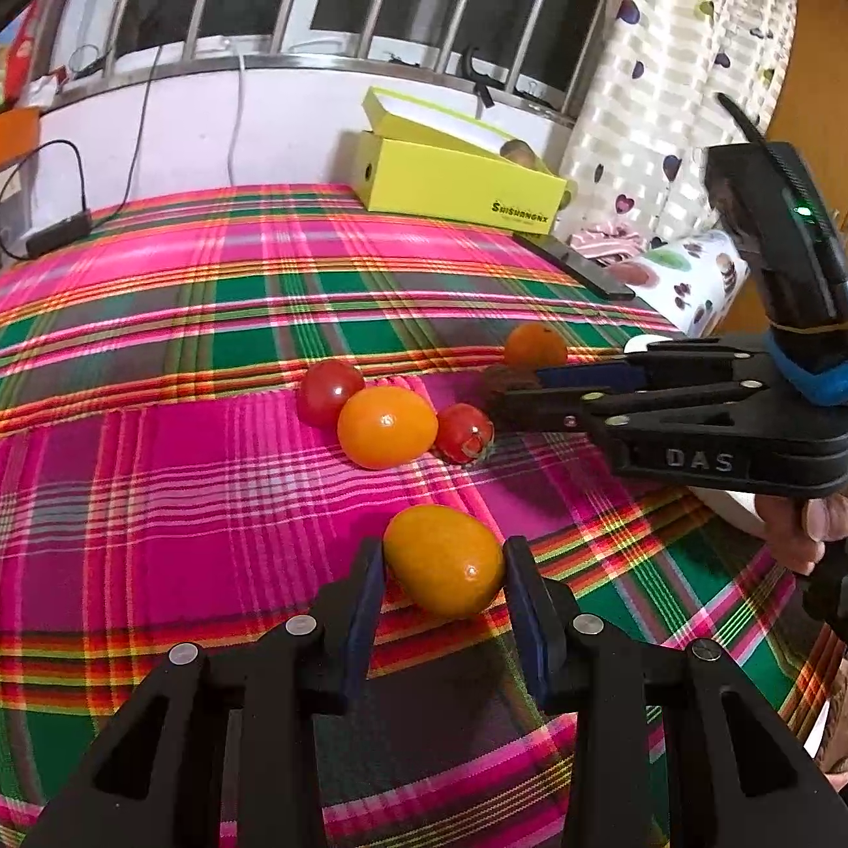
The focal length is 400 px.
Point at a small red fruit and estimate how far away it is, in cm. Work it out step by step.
Pixel: (462, 439)
Opposite edges: (461, 463), (468, 404)
Size in the image = √((468 − 461)² + (463 − 404)²) = 59 px
Actual size ≈ 2.5 cm
Depth = focal length × actual size ÷ size in the image = 400 × 2.5 ÷ 59 = 16.9 cm
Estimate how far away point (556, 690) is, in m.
0.063
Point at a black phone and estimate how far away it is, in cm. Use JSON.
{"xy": [549, 248], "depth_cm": 43.8}
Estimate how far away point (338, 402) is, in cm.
16.2
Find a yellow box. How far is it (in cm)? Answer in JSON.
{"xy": [426, 160], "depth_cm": 38.9}
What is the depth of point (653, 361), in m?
0.168
